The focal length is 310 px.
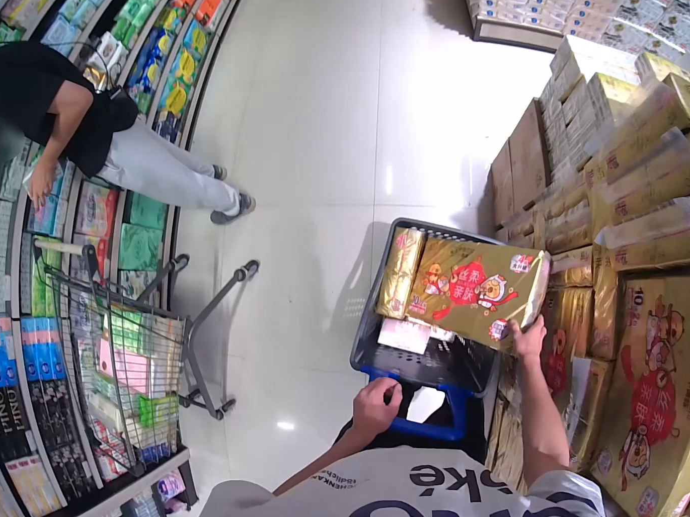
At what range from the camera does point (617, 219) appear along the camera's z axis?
0.40m

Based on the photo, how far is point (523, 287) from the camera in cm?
65.9

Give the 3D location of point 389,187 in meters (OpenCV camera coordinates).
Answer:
(0.204, -0.328, 1.400)

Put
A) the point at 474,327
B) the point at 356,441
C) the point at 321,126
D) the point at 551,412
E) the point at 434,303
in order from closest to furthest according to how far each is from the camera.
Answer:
the point at 551,412
the point at 356,441
the point at 474,327
the point at 434,303
the point at 321,126

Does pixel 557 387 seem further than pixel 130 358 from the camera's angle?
No

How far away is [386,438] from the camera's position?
538 mm

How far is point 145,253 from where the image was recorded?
1.41 metres

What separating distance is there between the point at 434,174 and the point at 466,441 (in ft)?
3.74

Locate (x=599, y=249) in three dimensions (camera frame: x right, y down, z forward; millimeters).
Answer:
(509, -16, 471)

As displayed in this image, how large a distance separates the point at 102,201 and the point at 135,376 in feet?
2.66

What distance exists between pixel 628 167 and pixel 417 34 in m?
1.55

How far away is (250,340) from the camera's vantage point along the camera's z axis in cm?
146.2

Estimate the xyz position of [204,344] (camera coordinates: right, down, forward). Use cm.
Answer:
(-79.1, 48.3, 157.6)

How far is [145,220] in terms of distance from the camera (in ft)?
4.46

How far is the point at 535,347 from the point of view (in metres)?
0.55

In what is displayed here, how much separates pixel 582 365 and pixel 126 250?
1.79 meters

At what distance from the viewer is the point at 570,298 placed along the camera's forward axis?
1.924 ft

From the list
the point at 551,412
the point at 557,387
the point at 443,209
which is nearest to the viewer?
the point at 551,412

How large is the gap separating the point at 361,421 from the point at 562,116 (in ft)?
2.84

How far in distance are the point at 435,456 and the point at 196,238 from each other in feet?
5.41

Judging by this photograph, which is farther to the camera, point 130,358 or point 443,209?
point 443,209

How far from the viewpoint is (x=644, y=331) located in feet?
1.06
